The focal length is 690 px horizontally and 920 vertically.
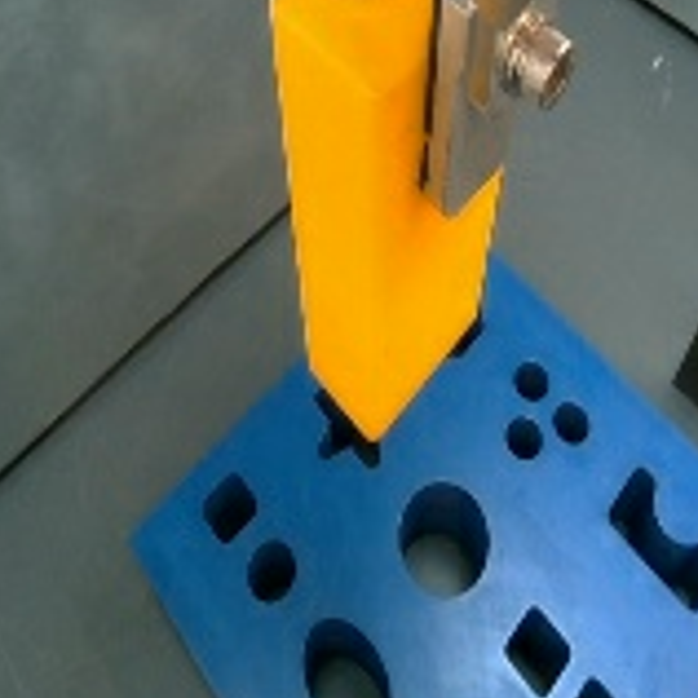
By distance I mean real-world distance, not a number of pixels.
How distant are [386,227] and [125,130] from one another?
32.2 centimetres

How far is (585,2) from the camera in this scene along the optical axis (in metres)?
0.578

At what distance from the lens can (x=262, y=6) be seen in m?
0.465

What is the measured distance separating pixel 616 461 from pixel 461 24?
27.8cm

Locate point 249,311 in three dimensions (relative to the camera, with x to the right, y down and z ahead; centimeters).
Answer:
(-6.5, -1.9, 45.9)

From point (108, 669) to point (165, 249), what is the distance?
188 millimetres

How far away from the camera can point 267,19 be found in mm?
469

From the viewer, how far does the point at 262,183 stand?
0.481 m

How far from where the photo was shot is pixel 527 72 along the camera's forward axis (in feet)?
0.359

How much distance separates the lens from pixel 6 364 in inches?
15.63

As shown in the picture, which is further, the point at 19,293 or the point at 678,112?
the point at 678,112

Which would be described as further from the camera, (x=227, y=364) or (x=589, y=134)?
(x=589, y=134)

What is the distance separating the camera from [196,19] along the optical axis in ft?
1.442

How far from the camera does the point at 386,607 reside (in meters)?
0.326

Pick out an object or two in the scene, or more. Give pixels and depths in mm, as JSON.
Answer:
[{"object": "blue board", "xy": [267, 563], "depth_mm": 349}, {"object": "orange bar", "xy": [377, 187], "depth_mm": 135}]

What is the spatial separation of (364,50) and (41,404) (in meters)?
0.351

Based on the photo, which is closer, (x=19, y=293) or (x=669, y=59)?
(x=19, y=293)

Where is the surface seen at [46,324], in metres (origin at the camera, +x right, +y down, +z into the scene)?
(-0.175, -0.011, 0.408)
